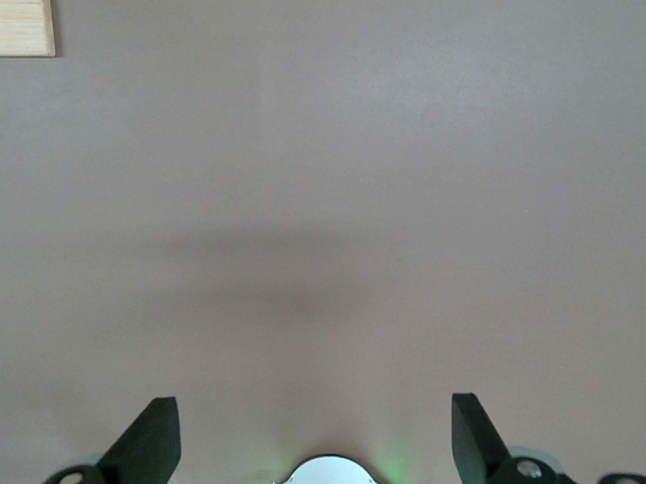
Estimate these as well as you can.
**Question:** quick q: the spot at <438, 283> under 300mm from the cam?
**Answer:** no

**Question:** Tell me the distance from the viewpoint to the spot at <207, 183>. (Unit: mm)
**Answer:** I'd say 664mm.

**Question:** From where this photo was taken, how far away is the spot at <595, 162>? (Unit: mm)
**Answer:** The camera is 612mm from the spot at <595, 162>.

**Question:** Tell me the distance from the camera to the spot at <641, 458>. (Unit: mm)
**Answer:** The spot at <641, 458> sits about 696mm away.

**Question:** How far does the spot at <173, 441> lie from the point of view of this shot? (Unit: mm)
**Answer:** About 150mm.

